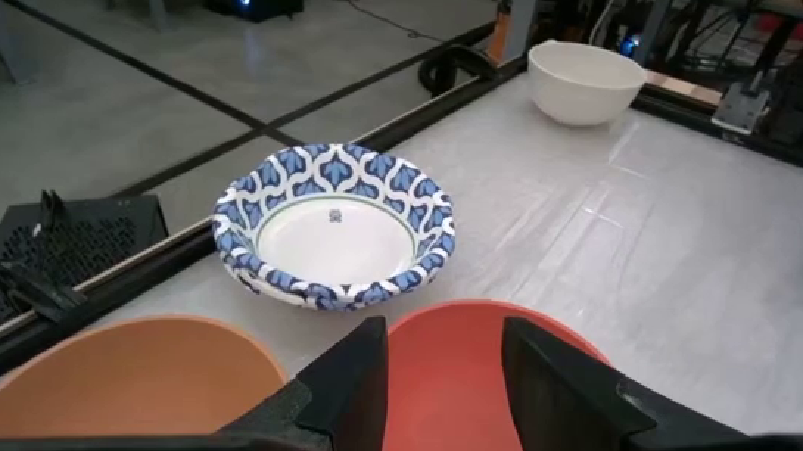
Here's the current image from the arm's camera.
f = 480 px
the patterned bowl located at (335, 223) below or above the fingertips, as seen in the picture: above
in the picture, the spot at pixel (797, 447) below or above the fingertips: below
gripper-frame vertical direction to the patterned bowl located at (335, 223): down
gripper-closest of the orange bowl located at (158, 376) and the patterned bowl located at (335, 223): orange bowl
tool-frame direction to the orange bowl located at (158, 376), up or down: down
